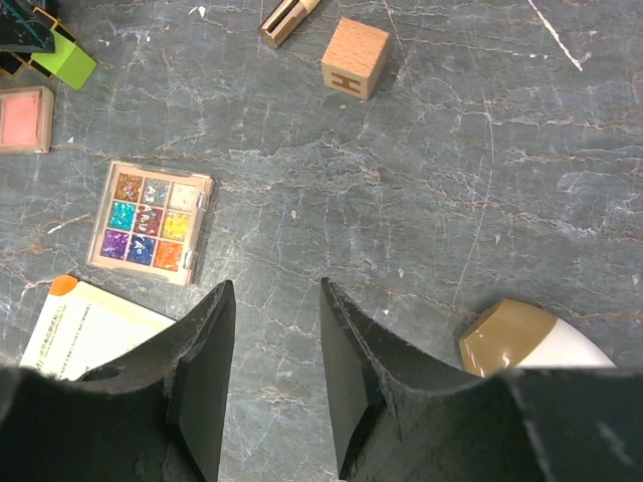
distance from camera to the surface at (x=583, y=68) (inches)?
10.4

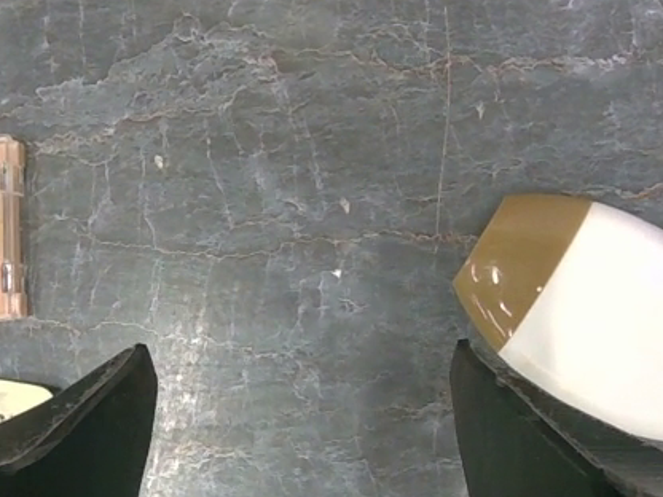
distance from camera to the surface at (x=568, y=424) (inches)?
3.9

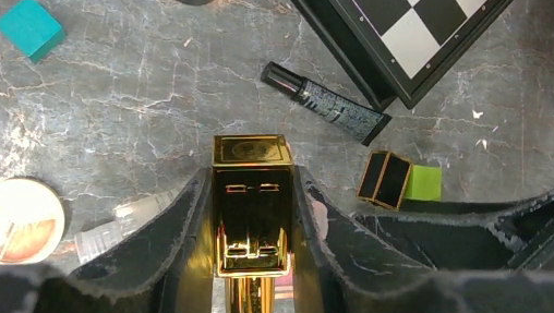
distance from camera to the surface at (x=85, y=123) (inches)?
11.0

